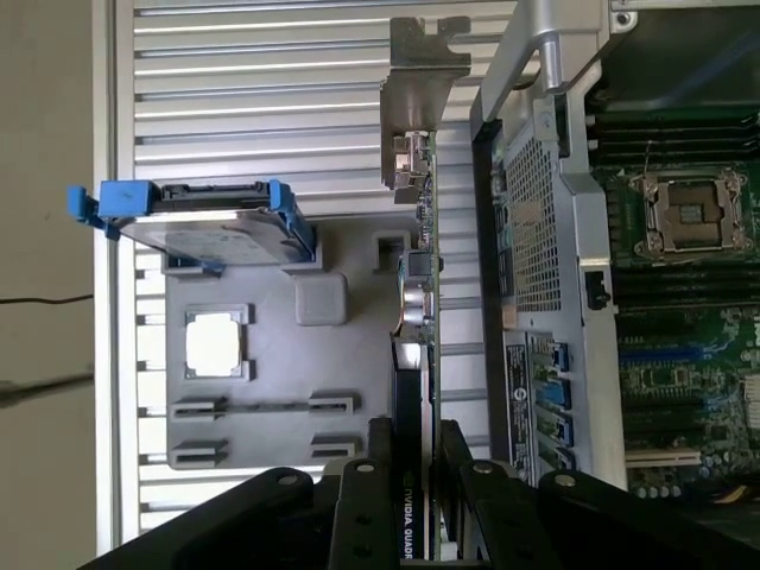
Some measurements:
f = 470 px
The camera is 39.6 cm above the table.
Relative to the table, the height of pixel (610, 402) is 15.5 cm.
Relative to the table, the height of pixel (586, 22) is 15.7 cm.
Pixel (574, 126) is 14.1 cm above the table.
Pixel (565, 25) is 15.7 cm above the table.
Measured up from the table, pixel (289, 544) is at 29.0 cm.
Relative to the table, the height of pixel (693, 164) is 0.0 cm.
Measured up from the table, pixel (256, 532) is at 29.7 cm.
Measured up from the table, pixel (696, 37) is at 11.5 cm.
